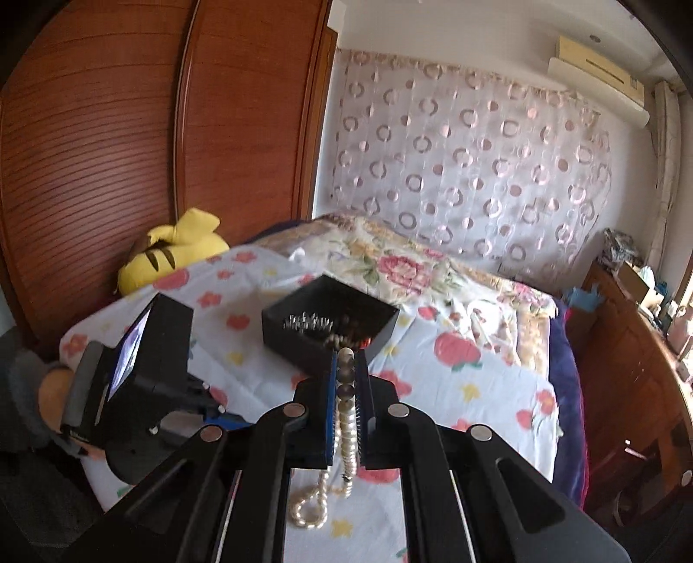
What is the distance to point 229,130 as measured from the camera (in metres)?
0.837

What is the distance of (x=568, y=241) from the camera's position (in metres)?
1.447

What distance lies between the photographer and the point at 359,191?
86.90 inches

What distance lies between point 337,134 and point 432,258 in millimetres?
1486

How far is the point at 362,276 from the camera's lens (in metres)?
1.065

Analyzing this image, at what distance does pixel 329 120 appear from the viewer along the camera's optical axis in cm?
201.0

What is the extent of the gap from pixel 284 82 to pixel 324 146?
1273 mm

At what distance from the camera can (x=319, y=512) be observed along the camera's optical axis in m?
0.173

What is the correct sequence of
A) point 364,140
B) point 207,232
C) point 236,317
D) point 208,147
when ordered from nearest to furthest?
point 236,317 → point 207,232 → point 208,147 → point 364,140

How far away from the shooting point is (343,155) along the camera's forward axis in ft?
6.933

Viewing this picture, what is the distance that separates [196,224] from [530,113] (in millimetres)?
2131

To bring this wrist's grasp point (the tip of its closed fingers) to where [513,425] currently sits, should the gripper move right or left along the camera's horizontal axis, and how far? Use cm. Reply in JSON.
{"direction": "right", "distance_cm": 21.5}

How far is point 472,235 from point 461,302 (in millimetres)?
1130

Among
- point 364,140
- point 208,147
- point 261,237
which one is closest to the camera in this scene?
point 208,147

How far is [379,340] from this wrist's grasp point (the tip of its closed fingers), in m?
0.196

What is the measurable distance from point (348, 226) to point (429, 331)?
1070 millimetres

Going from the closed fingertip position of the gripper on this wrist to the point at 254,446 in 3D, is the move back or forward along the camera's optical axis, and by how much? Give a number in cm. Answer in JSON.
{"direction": "back", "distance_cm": 6.8}

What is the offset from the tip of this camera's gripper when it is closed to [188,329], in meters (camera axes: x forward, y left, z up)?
(0.015, 0.099, 0.013)

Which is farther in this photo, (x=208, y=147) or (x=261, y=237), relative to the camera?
(x=261, y=237)

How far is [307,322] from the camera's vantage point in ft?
1.177

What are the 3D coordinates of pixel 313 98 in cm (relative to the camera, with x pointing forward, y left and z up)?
(111.6, 16.4, 100.9)

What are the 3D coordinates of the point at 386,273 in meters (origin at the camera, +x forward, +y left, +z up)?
(1.116, -0.173, 0.076)

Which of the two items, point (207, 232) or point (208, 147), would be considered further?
point (208, 147)

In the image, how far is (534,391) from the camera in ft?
1.016

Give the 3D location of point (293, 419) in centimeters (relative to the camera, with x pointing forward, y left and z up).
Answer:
(7.3, 1.5, -3.8)

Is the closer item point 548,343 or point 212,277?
point 212,277

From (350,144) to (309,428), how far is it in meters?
2.359
